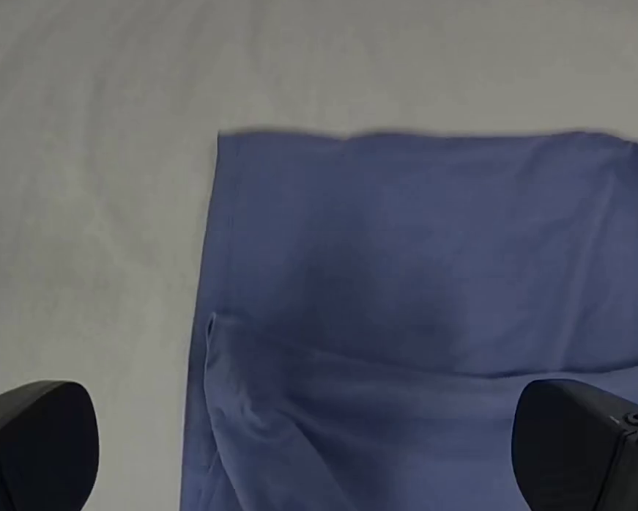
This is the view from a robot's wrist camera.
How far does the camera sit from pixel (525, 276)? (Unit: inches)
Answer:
11.1
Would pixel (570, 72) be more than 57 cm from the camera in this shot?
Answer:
no
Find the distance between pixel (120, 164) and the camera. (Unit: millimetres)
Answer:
331
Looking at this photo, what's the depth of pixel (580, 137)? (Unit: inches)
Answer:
14.0
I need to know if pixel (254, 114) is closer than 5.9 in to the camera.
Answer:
no
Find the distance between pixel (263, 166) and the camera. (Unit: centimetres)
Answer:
33.0
